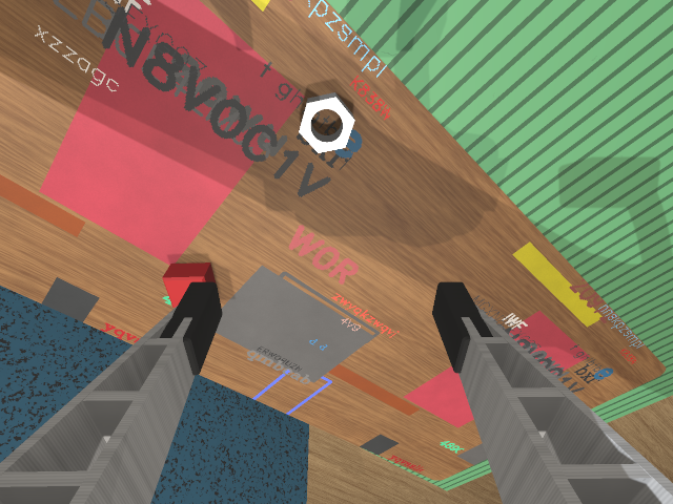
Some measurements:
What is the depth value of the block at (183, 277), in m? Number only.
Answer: 0.227
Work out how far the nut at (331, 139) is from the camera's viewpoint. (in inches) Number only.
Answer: 7.4
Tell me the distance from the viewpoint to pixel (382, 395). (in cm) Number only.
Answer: 33.2
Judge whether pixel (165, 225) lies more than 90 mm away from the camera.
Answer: yep
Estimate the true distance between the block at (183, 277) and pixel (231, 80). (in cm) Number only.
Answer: 12.4
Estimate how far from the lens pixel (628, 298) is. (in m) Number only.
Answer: 0.274
